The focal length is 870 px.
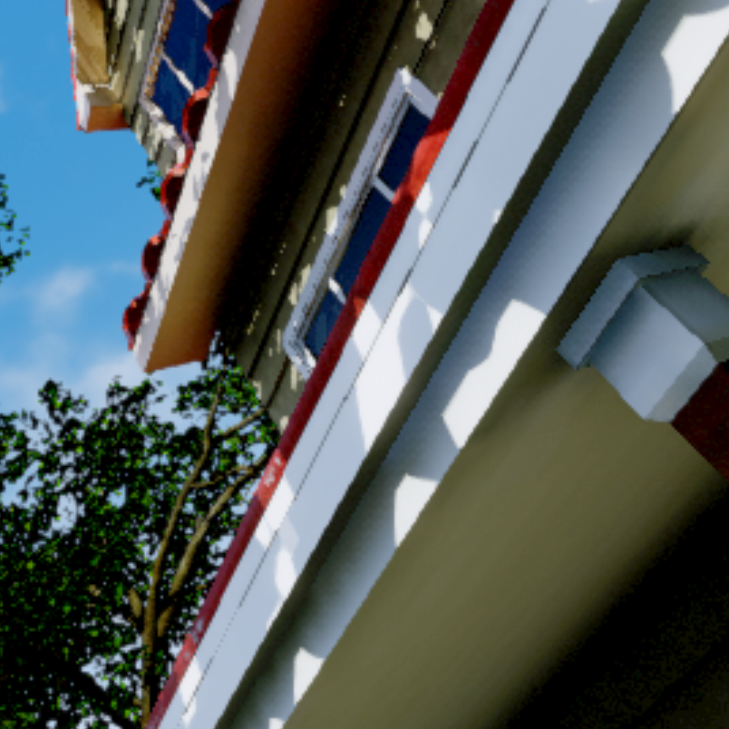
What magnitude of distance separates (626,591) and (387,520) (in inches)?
85.7

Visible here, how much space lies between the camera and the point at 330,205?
4.87 metres

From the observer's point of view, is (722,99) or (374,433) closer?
(722,99)

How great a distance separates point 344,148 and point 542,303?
349 cm

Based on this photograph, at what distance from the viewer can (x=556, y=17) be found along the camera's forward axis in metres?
1.17

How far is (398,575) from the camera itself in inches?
75.1

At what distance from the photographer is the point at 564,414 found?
177 centimetres

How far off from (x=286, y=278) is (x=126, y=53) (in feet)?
8.64

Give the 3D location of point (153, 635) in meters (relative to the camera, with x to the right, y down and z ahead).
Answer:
(-4.40, 5.28, 19.08)

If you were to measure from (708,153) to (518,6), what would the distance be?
1.15 ft

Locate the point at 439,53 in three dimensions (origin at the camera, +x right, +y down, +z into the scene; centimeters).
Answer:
(36, -150, 400)

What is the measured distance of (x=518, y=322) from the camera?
4.68 ft

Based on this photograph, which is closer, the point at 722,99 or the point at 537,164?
the point at 722,99

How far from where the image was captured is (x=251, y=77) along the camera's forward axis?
4.50m

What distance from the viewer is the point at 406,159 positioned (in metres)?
4.40

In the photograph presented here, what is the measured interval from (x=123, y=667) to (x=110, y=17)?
9161mm

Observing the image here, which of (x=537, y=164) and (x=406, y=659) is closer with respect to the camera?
(x=537, y=164)

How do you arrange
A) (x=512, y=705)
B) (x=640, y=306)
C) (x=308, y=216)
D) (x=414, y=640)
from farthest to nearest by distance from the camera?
1. (x=308, y=216)
2. (x=512, y=705)
3. (x=414, y=640)
4. (x=640, y=306)

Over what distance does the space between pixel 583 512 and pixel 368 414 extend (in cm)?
96

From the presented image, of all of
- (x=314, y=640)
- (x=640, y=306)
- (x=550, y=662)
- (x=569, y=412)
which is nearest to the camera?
(x=640, y=306)

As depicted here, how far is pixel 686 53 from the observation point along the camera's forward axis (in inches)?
43.7

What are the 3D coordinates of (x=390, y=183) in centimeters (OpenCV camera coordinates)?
(13, -97, 453)

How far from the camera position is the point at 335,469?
1778 mm
